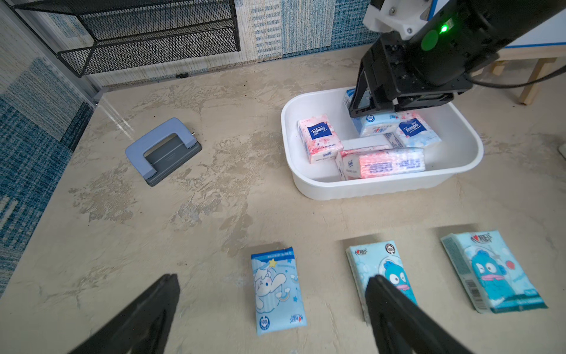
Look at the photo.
### The tissue pack located at 500,289 — how far ahead of the fingertips along the approach axis?
Roughly 2.4 inches

### Where do I need to move, side to side and up and down, to be pointing at the tissue pack located at 500,289?
8.7 inches right / 3.8 inches down

### Give the along-axis distance from the fingertip plane to the white storage box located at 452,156.
Roughly 7.5 inches

### what sideways move puts the gripper in line with the white storage box?
9.8 inches right

